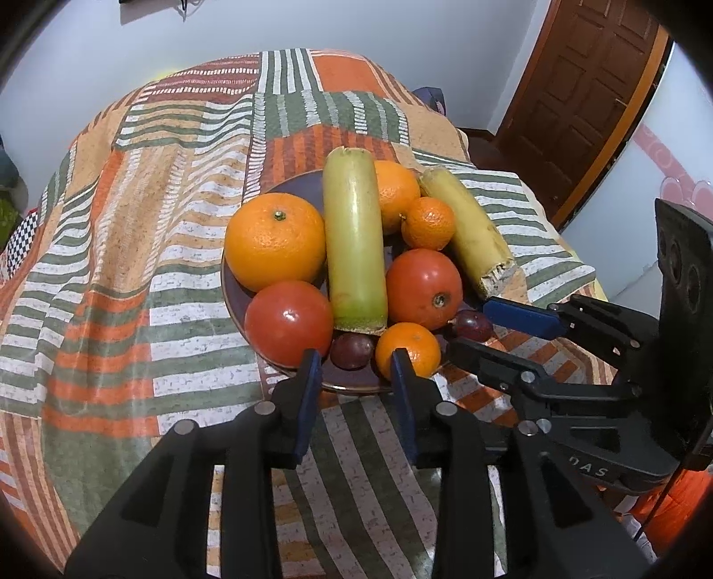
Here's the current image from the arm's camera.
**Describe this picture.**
A black robotic gripper reaches toward a plate of fruit and vegetables set on a bed with a striped cover, with a door in the background.

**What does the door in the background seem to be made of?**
The door seems to be made of brown wood.

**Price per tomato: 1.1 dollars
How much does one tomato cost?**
One tomato costs 1.1 dollars.

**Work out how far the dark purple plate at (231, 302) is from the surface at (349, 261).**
About 7.9 cm.

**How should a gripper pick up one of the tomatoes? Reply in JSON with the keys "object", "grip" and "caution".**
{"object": "tomato", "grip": "close gently around its sides", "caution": "squeezing too hard could bruise or split the skin"}

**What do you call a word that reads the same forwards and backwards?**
It is called a palindrome.

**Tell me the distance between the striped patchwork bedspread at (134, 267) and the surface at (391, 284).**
About 21.1 cm.

